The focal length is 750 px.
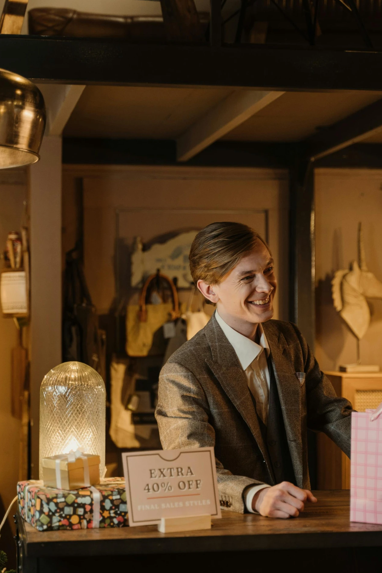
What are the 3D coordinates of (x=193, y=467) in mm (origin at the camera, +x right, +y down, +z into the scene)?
(6, 409, 1691)

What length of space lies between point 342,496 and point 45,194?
309 cm

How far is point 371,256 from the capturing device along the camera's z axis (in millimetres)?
5436

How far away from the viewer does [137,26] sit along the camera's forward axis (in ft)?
12.7

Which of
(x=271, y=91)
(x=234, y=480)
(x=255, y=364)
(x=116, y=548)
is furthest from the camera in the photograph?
(x=271, y=91)

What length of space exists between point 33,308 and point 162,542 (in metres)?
3.16

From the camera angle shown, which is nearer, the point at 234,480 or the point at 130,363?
the point at 234,480

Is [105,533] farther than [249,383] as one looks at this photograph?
No

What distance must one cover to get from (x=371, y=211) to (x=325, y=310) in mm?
804

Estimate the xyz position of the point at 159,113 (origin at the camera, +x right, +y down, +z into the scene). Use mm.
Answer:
(-187, -1039, 4571)

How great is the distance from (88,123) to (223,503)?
3.36 meters

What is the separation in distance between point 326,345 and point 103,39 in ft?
9.90

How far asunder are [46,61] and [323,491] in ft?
6.40

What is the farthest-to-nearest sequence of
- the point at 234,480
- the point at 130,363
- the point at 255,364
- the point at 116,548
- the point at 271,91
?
the point at 130,363
the point at 271,91
the point at 255,364
the point at 234,480
the point at 116,548

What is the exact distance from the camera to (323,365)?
538cm

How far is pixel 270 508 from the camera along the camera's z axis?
1783 millimetres

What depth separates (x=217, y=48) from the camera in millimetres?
3135

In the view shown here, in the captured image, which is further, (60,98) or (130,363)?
(130,363)

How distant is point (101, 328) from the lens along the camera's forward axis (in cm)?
515

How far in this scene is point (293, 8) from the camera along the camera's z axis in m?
4.26

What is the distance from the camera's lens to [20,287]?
473 cm

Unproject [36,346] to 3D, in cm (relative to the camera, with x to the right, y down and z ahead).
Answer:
(-94, 37, 461)

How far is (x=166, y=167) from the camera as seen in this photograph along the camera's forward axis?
528cm
